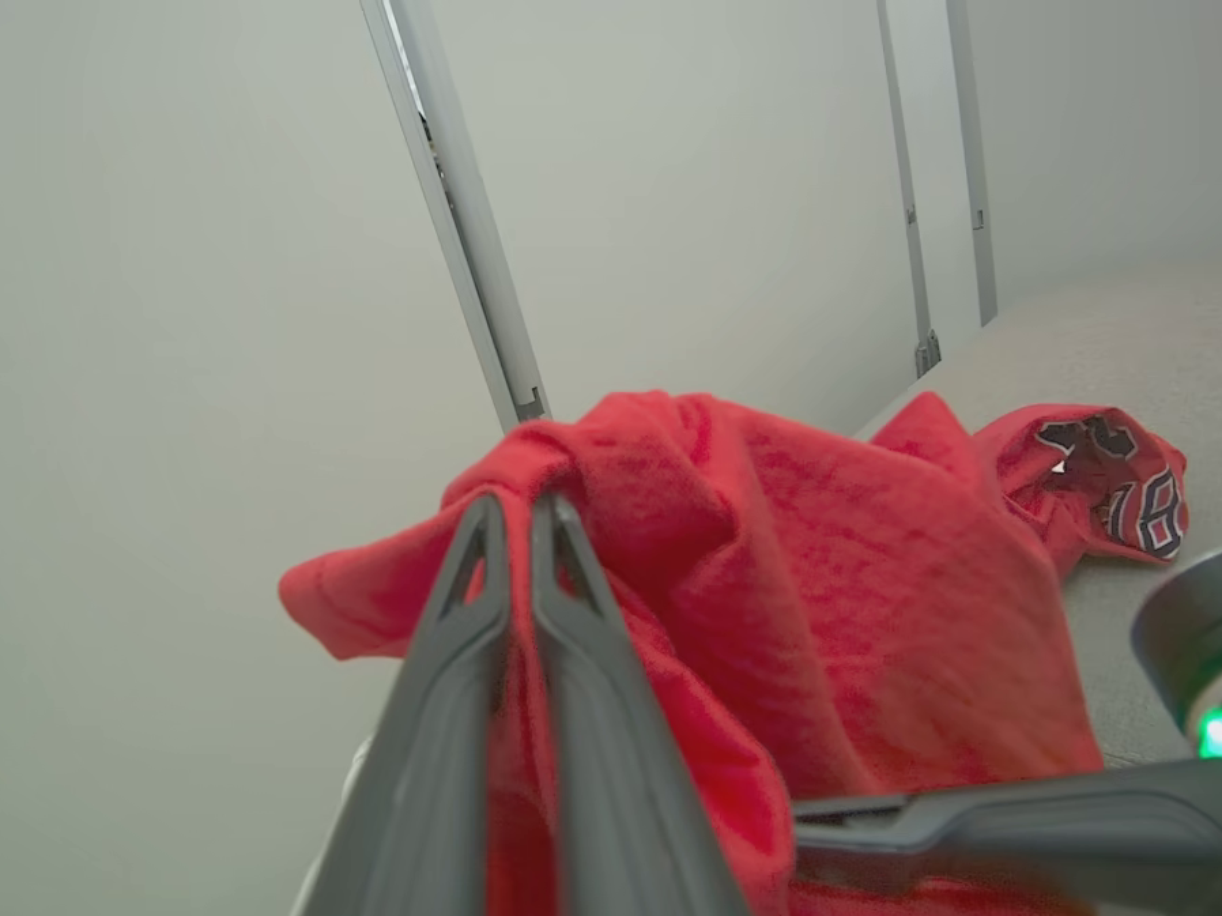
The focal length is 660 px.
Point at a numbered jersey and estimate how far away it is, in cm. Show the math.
Position in the image: (1108, 482)
Endpoints: (1073, 405), (1089, 554)
Size in the image = sqrt((1089 - 1073)**2 + (554 - 405)**2) = 150 px
Actual size ~ 9.4 cm
Depth = focal length * actual size / size in the image = 660 * 9.4 / 150 = 41.4 cm
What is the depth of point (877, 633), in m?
0.123
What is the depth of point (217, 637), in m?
0.577
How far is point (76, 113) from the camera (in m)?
0.481
